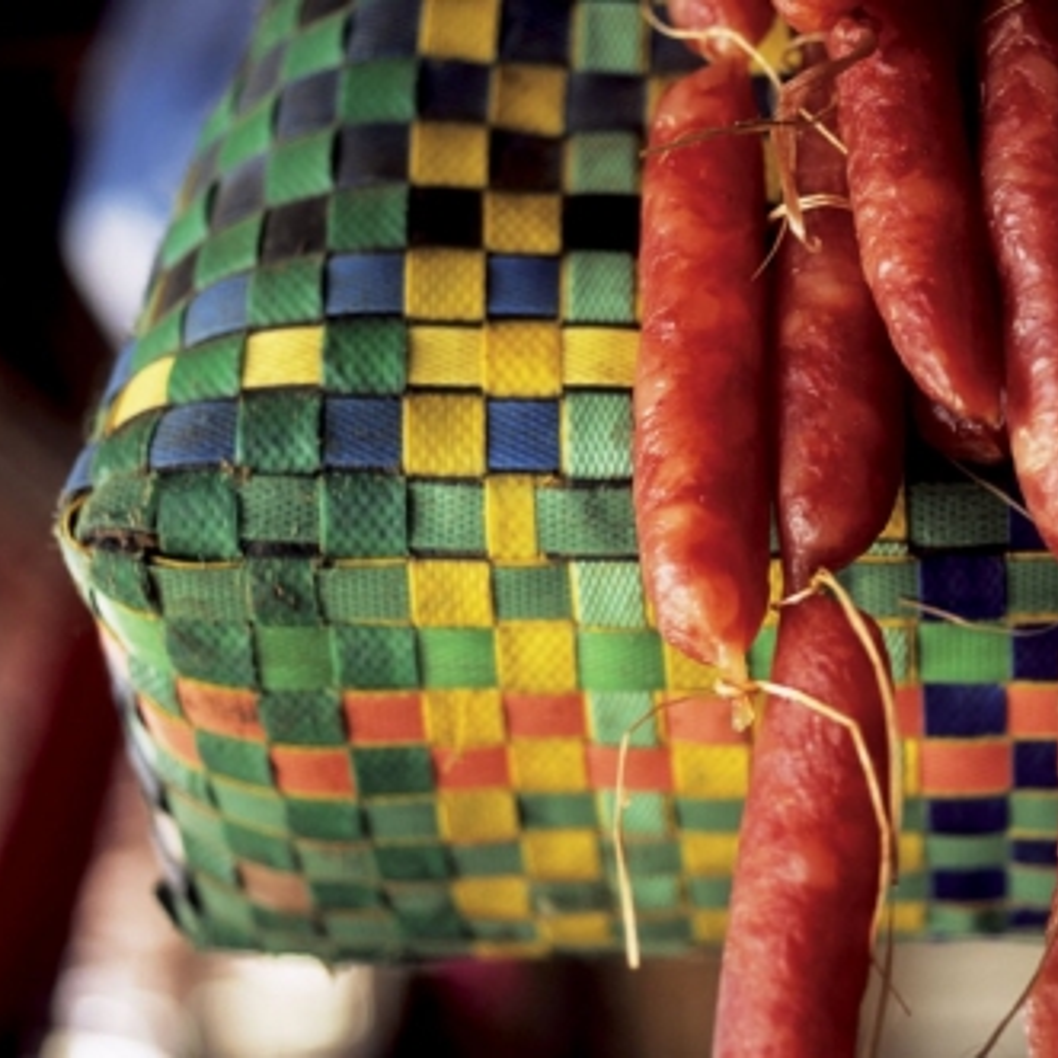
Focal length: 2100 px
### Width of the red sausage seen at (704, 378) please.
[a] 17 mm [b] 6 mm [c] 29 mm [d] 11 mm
[c]

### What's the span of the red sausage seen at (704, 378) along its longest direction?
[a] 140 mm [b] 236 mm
[a]

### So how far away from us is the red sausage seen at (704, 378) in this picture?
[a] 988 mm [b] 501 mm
[b]

